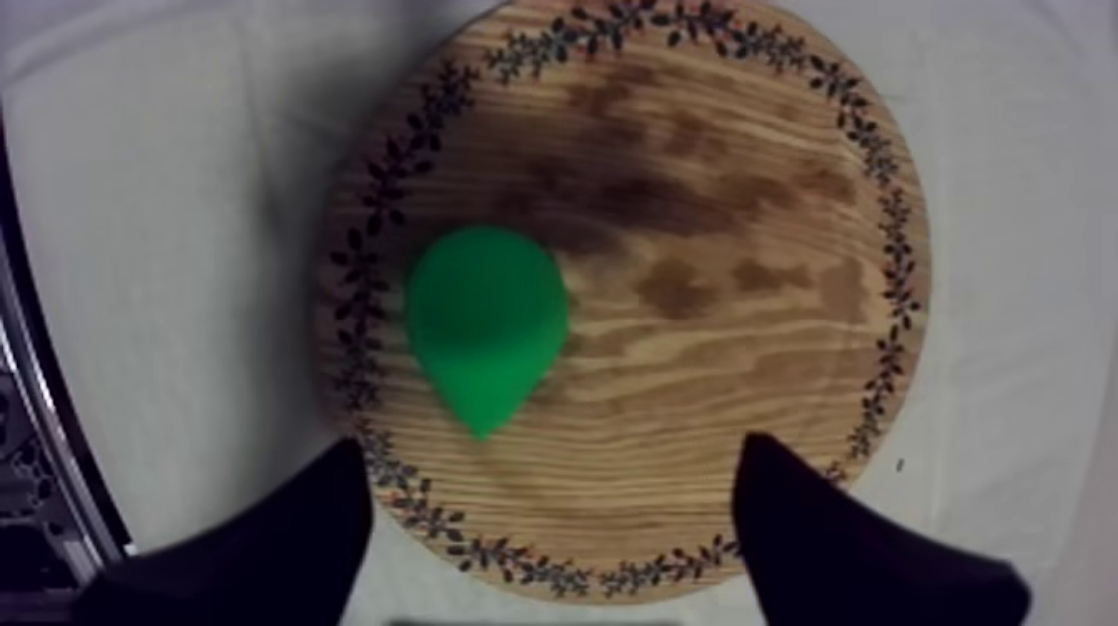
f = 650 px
The estimated width of the pear is 6.1 cm.
Between the pear and the board, the greater distance from the camera belongs to the board.
